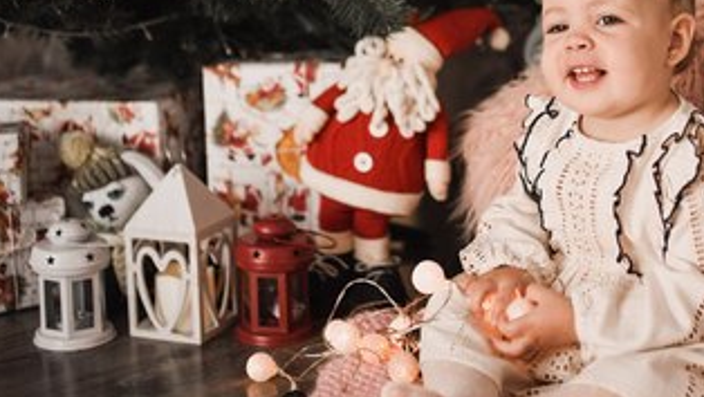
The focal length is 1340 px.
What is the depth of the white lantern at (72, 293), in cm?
220.7
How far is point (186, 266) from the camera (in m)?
2.230
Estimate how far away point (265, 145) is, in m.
2.438
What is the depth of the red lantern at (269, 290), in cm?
223.4
